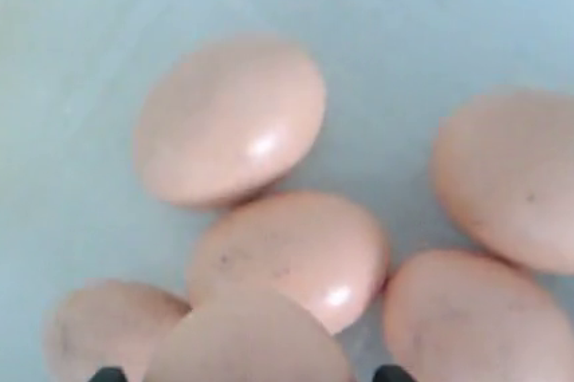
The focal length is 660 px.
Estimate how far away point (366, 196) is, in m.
0.213
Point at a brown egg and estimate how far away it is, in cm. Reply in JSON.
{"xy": [543, 178], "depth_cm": 16.4}
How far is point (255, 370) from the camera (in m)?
0.104
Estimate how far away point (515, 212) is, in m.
0.166
